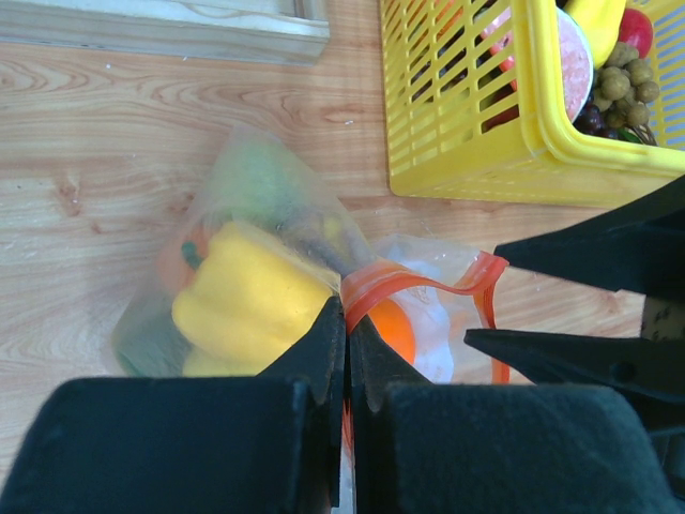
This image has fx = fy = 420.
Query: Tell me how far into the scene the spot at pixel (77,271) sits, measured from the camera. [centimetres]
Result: 33.0 cm.
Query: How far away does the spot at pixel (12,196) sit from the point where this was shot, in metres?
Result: 0.317 m.
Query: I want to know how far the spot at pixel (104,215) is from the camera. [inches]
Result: 13.4 in.
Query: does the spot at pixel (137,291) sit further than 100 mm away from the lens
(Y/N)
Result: Y.
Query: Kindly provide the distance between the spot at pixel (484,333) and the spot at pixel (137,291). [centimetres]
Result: 28.0 cm.
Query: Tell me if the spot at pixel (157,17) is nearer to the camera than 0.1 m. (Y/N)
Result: N.
